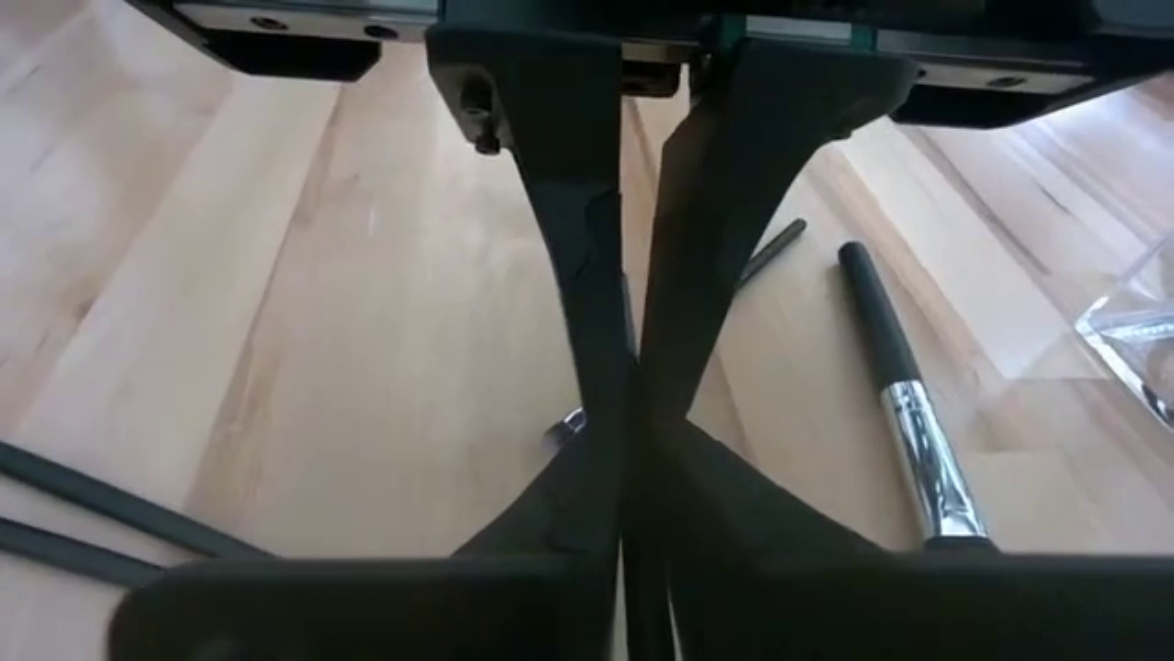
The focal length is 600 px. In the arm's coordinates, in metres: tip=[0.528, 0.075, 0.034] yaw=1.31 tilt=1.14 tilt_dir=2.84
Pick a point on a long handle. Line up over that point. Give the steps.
Long handle: pixel (951, 526)
Going straight down, the gripper lands at: (612, 538)
Offset right in the image ≈ 0.078 m
Offset up in the image ≈ 0.000 m
Image right, in the arm's axes = (cos(yaw), sin(yaw)) = (cos(1.31), sin(1.31)) = (0.258, 0.966)
Image up, in the arm's axes = (-sin(yaw), cos(yaw)) = (-0.966, 0.258)
Move = offset right × image right + offset up × image up = 0.078 × (0.258, 0.966) + 0.000 × (-0.966, 0.258) = (0.020, 0.075) m
Goal = tip + move = (0.528, 0.075) + (0.020, 0.075) = (0.548, 0.150) m
Length of the move = √(0.020² + 0.075²) = 0.078 m
Lined up before moving (within 0.02 m)? 0.078 ≥ 0.02, so no
